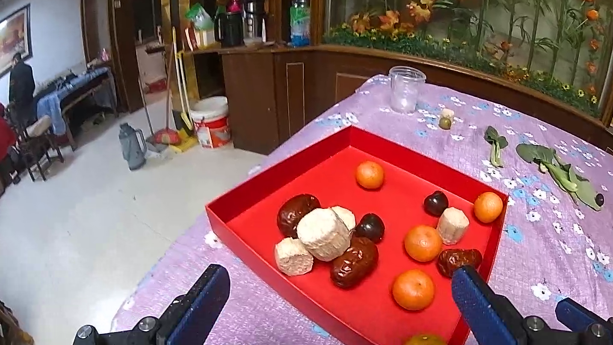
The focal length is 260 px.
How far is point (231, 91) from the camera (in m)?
1.542
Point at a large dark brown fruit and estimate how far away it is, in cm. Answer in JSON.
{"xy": [300, 204], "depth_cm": 23.8}
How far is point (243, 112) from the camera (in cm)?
161.0
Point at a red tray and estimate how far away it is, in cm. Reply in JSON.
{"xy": [364, 316], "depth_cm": 18.7}
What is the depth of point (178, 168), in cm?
161.8
